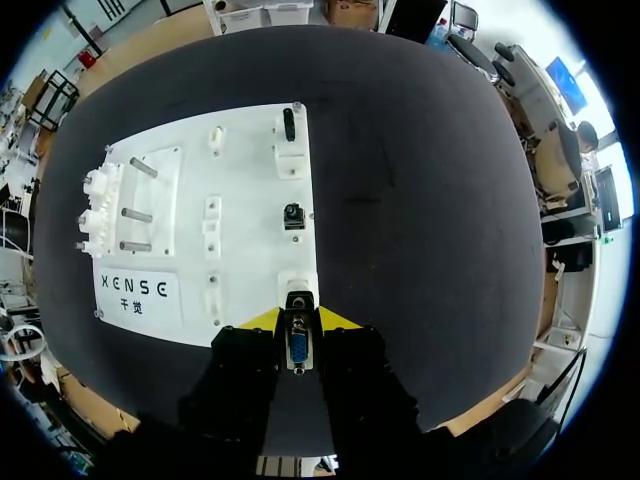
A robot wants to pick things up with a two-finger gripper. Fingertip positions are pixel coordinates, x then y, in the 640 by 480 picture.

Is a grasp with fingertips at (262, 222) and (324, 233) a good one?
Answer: Yes

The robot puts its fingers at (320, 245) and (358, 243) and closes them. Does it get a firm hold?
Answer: No

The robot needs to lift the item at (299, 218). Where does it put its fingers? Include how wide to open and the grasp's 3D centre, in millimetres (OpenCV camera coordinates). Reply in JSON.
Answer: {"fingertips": [[272, 219], [316, 220]], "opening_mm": 38, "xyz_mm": [-12, -12, 182]}

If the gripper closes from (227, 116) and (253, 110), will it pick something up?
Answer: No

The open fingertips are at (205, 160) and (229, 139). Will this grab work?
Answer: No

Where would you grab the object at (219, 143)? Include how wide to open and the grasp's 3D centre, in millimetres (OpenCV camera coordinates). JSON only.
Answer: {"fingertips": [[203, 144], [233, 139]], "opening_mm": 33, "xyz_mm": [-93, -95, 190]}

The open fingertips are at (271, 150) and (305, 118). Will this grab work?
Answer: Yes

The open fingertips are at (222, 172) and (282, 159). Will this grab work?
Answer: No

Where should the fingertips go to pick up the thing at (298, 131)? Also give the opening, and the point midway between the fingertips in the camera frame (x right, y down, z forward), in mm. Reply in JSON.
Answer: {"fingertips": [[259, 142], [319, 135]], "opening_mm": 53, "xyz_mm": [-16, -84, 171]}

